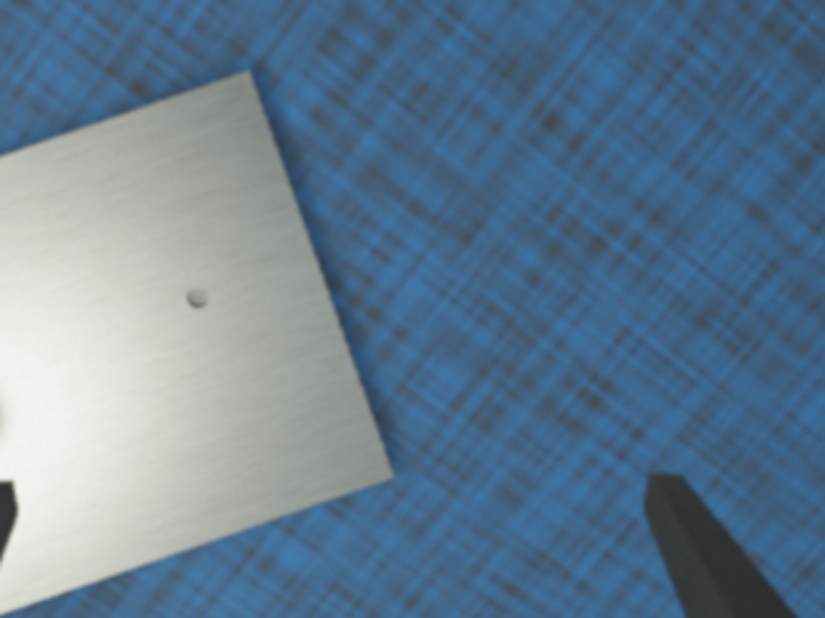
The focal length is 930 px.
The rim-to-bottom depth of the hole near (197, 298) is 0.2 inches.
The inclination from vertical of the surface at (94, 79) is 90 deg.
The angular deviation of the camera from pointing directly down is 18 deg.
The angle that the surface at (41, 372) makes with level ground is 0 deg.
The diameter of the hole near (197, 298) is 0.4 inches.
